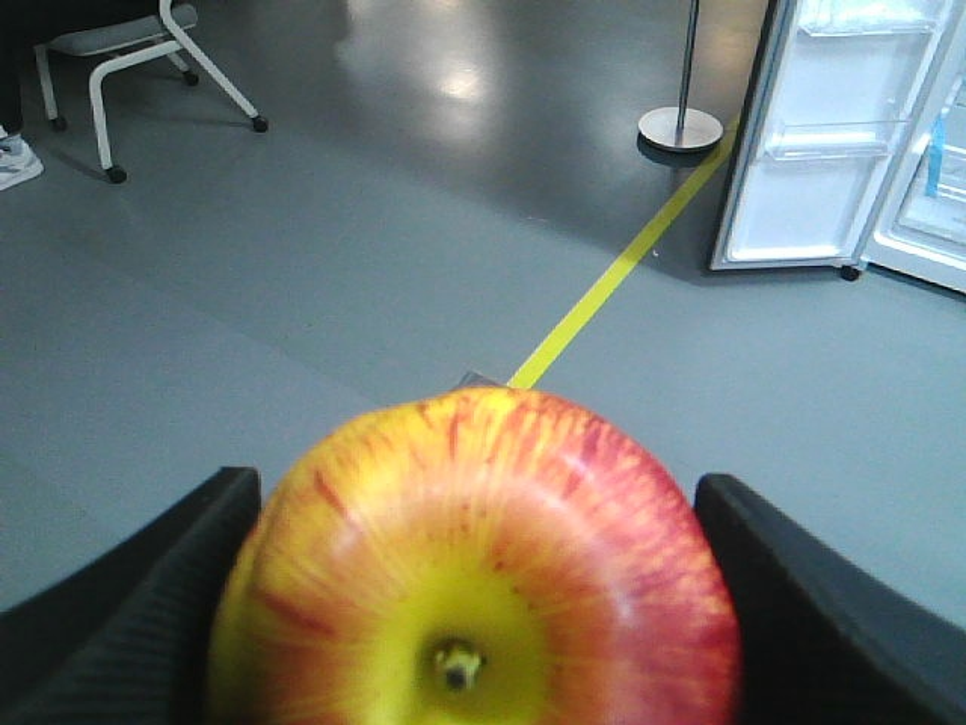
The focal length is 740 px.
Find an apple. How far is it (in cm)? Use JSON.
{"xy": [498, 529], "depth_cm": 8.9}
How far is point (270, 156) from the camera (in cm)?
248.6
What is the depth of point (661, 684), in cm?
8.5
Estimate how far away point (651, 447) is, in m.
1.57
